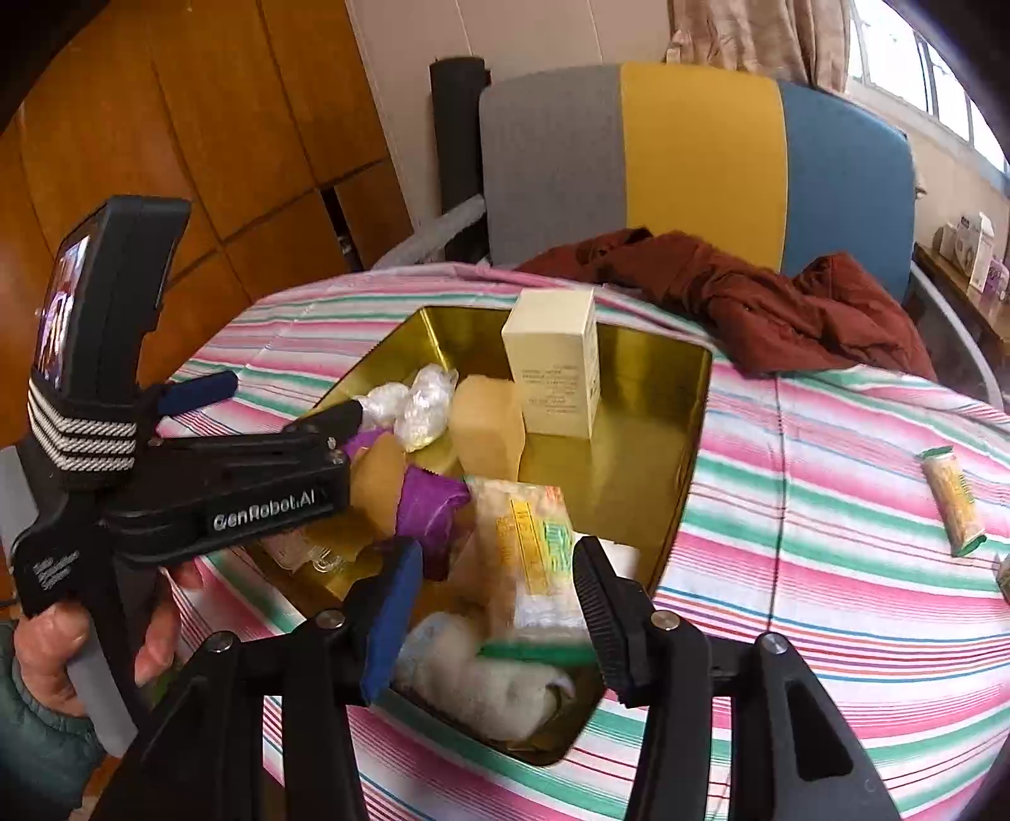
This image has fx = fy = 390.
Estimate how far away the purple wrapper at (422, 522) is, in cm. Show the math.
True size ≈ 3.4 cm
Opposite edges: (397, 514), (451, 531)
Apparent size = √((451 - 397)² + (531 - 514)²) = 57 px
Depth = focal length × true size / apparent size = 390 × 3.4 / 57 = 23.3 cm
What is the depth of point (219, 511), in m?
0.09
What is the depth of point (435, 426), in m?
0.29
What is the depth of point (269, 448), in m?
0.12
